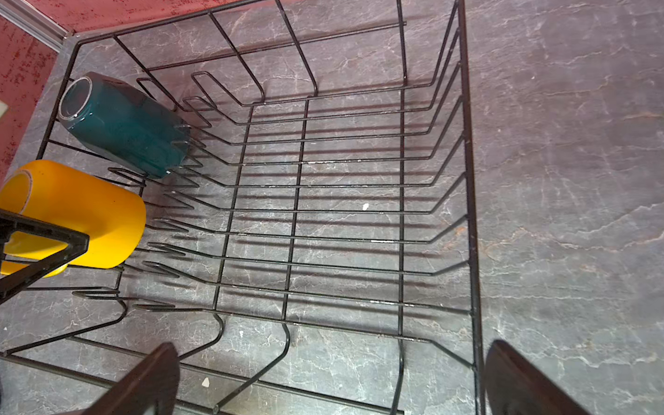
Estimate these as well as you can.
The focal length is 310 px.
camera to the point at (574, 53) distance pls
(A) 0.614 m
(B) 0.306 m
(B) 0.306 m
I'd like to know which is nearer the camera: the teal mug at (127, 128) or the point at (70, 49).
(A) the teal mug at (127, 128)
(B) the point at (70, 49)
(A) the teal mug at (127, 128)
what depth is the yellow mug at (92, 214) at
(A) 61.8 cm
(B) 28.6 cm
(B) 28.6 cm
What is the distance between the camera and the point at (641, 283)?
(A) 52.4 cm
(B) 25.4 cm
(B) 25.4 cm
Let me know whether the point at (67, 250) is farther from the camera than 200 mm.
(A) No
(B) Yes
(B) Yes
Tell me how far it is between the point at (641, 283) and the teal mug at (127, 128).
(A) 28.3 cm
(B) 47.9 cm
(B) 47.9 cm
